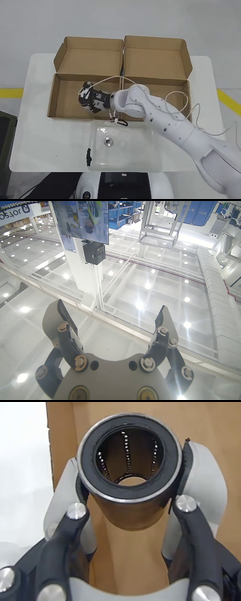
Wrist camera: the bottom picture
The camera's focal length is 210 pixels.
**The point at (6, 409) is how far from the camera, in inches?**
10.5 in.

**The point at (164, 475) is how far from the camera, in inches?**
3.9 in.

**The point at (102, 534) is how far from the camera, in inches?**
8.9 in.

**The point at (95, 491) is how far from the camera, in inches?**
3.9 in.

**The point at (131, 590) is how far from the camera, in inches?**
8.5 in.

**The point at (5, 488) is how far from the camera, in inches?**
10.1 in.

